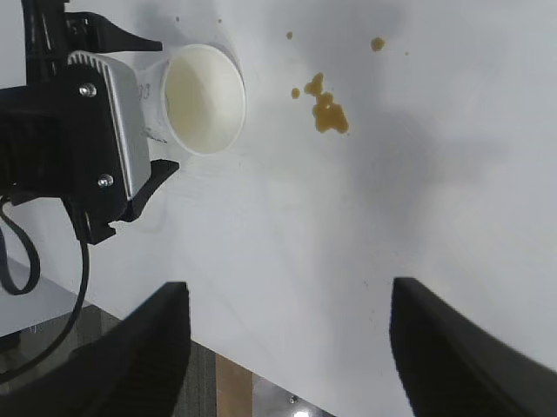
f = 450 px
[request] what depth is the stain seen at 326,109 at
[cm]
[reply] 34.2 centimeters
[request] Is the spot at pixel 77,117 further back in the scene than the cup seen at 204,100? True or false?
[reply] False
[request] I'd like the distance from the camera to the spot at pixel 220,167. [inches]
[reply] 16.0 inches
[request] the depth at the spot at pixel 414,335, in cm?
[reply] 10.3 centimeters
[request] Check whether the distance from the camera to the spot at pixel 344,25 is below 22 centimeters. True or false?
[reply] False
